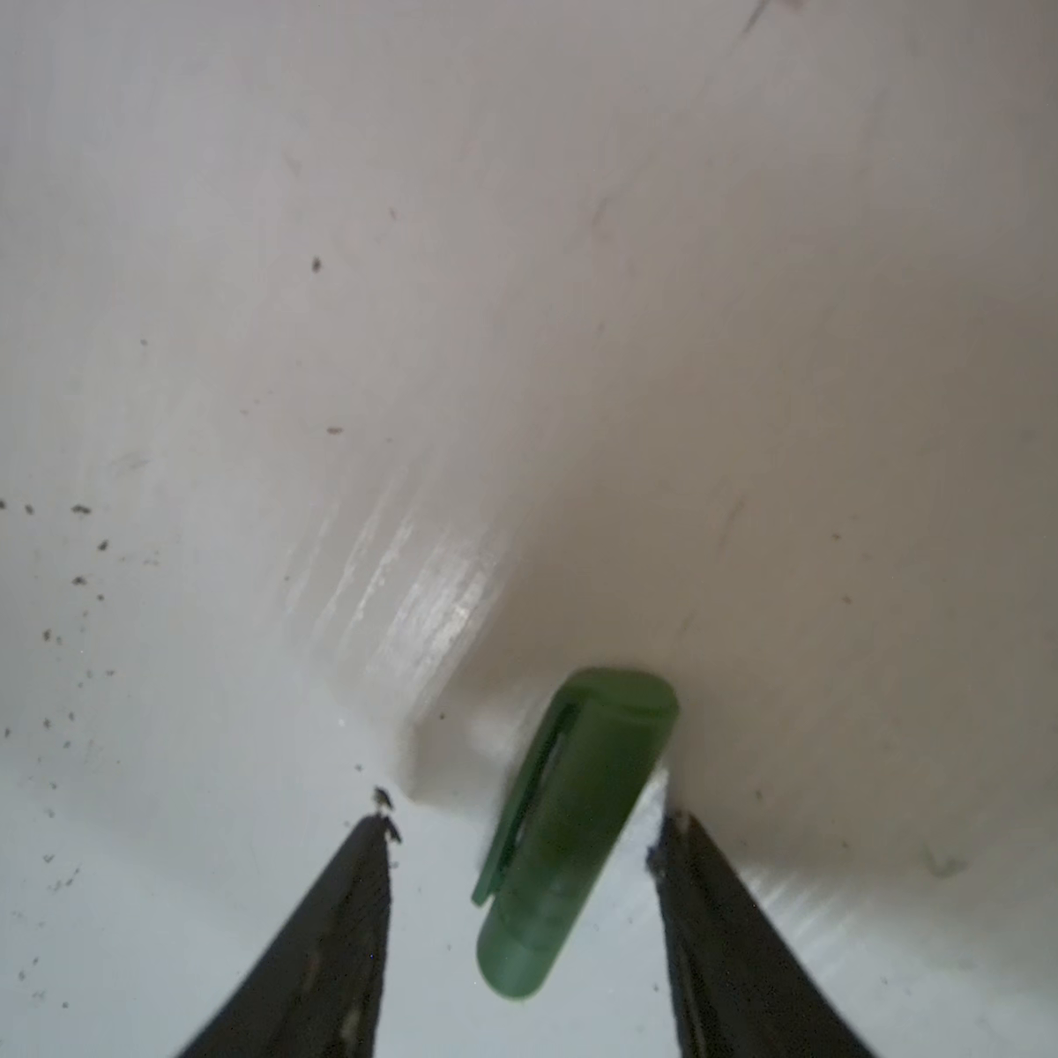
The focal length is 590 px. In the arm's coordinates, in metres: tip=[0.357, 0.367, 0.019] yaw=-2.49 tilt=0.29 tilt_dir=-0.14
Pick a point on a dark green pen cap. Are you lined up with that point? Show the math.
Dark green pen cap: at (604, 733)
Where the gripper would land: (523, 844)
Offset right in the picture ~ 0.013 m
Offset up in the picture ~ 0.022 m
Picture right, in the arm's axes = (cos(yaw), sin(yaw)) = (cos(-2.49), sin(-2.49)) = (-0.795, -0.606)
Picture up, in the arm's axes = (-sin(yaw), cos(yaw)) = (0.606, -0.795)
Move = offset right * picture right + offset up * picture up = 0.013 * (-0.795, -0.606) + 0.022 * (0.606, -0.795) = (0.003, -0.025) m
New position = tip + move = (0.357, 0.367) + (0.003, -0.025) = (0.360, 0.342) m
Distance to move = sqrt(0.003**2 + (-0.025)**2) = 0.025 m
Lined up (within 0.02 m)? 0.025 >= 0.02, so no
